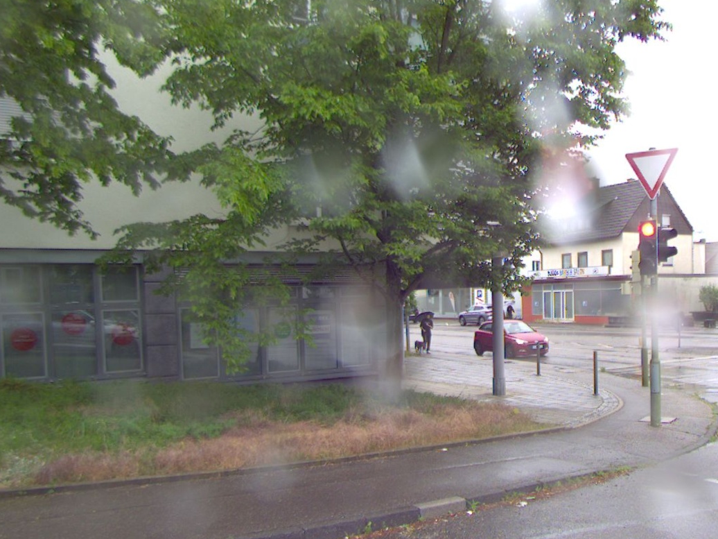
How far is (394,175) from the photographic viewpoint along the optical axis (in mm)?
8230

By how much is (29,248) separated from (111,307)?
1451mm

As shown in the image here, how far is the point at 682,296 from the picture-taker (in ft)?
154

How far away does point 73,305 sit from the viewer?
11.6m

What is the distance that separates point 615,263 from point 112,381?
44620mm

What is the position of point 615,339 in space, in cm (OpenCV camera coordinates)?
(1207, 311, 3069)

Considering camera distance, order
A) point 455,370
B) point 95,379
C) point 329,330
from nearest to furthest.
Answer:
point 95,379 < point 329,330 < point 455,370

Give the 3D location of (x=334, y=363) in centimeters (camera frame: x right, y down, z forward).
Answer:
(-45, 172, 1316)

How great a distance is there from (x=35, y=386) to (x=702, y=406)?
10558mm

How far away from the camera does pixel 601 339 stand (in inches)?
1233

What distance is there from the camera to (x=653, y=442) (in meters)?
8.53

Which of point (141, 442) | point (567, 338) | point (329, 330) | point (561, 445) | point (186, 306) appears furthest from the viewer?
point (567, 338)

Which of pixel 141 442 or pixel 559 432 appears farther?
pixel 559 432

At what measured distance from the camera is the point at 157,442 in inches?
265

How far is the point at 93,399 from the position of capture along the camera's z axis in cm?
924

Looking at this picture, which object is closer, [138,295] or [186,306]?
[186,306]

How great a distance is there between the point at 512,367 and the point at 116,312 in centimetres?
1193

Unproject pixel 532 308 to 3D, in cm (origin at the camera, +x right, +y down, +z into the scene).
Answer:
(1423, 300, 5458)

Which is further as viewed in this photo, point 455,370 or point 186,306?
point 455,370

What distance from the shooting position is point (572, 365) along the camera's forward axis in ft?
66.6

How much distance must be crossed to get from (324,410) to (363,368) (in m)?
4.47

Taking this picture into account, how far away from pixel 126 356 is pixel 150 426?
5002 mm

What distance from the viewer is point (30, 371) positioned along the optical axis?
36.9 feet
